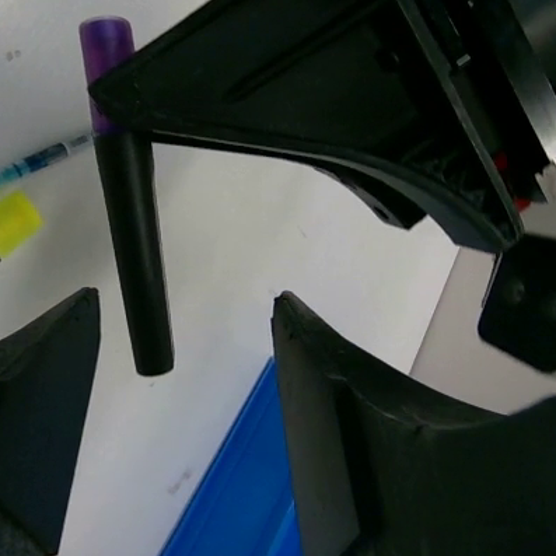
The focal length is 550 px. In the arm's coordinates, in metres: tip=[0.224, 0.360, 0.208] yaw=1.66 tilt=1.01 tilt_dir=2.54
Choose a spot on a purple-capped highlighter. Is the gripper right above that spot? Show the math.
Purple-capped highlighter: pixel (107, 39)
Spot straight below the gripper: (143, 289)
Offset right in the image ~ -0.007 m
Offset up in the image ~ 0.070 m
Image right, in the arm's axes = (cos(yaw), sin(yaw)) = (cos(1.66), sin(1.66)) = (-0.089, 0.996)
Image up, in the arm's axes = (-sin(yaw), cos(yaw)) = (-0.996, -0.089)
Move = offset right * image right + offset up * image up = -0.007 * (-0.089, 0.996) + 0.070 * (-0.996, -0.089) = (-0.069, -0.013) m
Goal = tip + move = (0.224, 0.360) + (-0.069, -0.013) = (0.155, 0.347) m
Length of the move = sqrt((-0.069)**2 + (-0.013)**2) = 0.070 m
Lined up (within 0.02 m)? 0.070 >= 0.02, so no
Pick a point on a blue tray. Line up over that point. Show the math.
Blue tray: pixel (238, 525)
Spot straight below the gripper: (143, 289)
Offset right in the image ~ 0.185 m
Offset up in the image ~ -0.244 m
Image right, in the arm's axes = (cos(yaw), sin(yaw)) = (cos(1.66), sin(1.66)) = (-0.089, 0.996)
Image up, in the arm's axes = (-sin(yaw), cos(yaw)) = (-0.996, -0.089)
Move = offset right * image right + offset up * image up = 0.185 * (-0.089, 0.996) + (-0.244) * (-0.996, -0.089) = (0.227, 0.206) m
Goal = tip + move = (0.224, 0.360) + (0.227, 0.206) = (0.451, 0.566) m
Length of the move = sqrt(0.227**2 + 0.206**2) = 0.307 m
Lined up before the move (within 0.02 m)? 0.307 >= 0.02, so no
